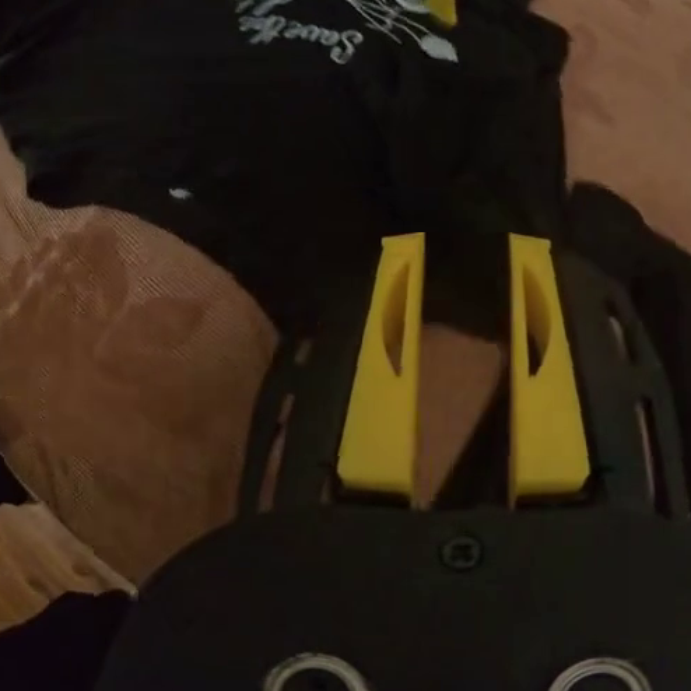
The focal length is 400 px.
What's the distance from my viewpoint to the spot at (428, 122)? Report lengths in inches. 13.6 inches
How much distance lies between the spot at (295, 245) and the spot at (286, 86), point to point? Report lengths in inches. 7.0 inches
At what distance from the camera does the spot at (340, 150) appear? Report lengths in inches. 13.6 inches
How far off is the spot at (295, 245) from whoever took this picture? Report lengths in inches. 13.3 inches
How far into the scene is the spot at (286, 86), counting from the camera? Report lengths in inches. 14.0 inches
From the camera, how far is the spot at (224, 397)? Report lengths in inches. 12.9 inches
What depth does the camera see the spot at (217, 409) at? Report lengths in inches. 12.9 inches
